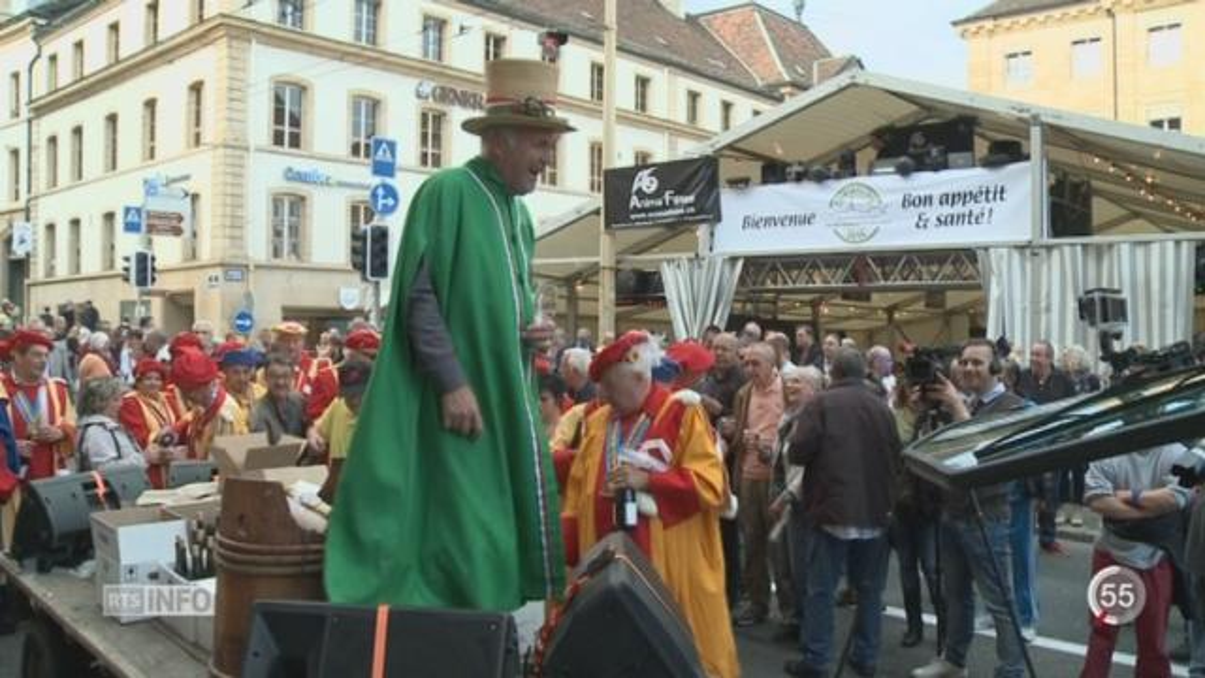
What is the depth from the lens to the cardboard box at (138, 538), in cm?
406.6
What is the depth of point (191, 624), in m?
3.664
